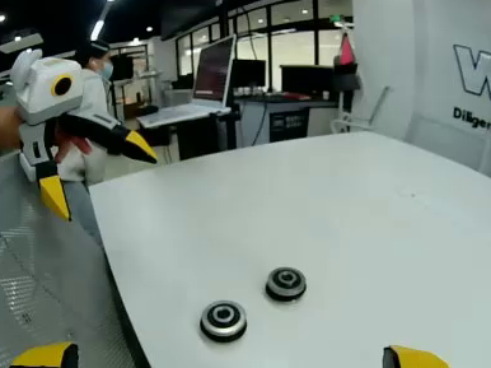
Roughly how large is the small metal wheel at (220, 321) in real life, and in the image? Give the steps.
Real size ≈ 4.3 cm
Endpoints: (200, 321), (246, 321)
Size in the image = 246 - 200 = 46 px
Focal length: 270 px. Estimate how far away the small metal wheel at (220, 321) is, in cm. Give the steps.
Depth = focal length * real size / size in the image = 270 * 4.3 / 46 = 25.2 cm
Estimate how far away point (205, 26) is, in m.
3.930
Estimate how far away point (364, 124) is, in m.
1.993
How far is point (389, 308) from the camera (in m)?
0.252
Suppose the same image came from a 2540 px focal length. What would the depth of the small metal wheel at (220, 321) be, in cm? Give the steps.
Depth = focal length * real size / size in the image = 2540 * 4.3 / 46 = 237.4 cm
